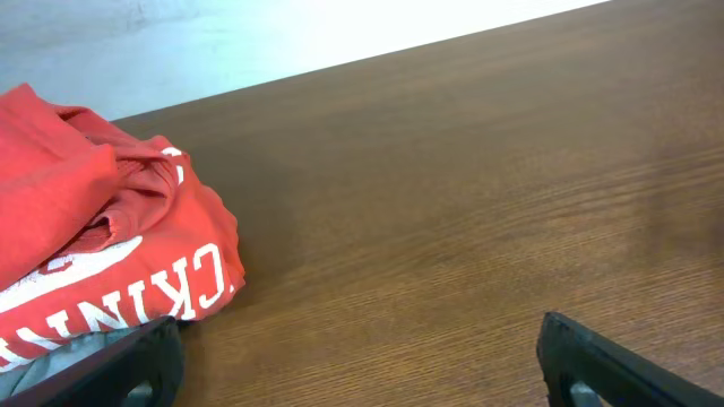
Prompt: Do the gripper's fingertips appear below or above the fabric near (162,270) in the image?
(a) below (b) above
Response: a

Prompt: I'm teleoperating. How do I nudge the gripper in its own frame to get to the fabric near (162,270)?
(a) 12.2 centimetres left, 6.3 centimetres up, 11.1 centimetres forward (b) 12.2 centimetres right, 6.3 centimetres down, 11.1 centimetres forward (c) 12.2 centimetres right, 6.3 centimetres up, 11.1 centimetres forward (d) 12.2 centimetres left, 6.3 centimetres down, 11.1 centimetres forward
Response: d

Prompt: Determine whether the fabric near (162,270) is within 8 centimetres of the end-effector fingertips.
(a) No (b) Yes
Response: a

